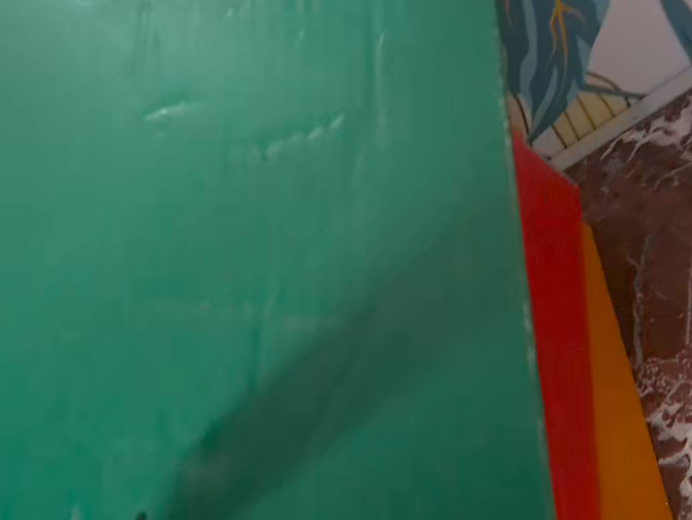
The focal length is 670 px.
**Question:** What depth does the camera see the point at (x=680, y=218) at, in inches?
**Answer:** around 22.7 inches

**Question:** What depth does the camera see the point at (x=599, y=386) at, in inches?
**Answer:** around 20.6 inches

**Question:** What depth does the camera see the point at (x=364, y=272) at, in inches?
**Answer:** around 4.1 inches

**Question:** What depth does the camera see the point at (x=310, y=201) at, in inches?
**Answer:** around 4.4 inches

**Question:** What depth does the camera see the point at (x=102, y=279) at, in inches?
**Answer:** around 4.6 inches

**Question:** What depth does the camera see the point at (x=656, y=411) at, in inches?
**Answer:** around 21.4 inches

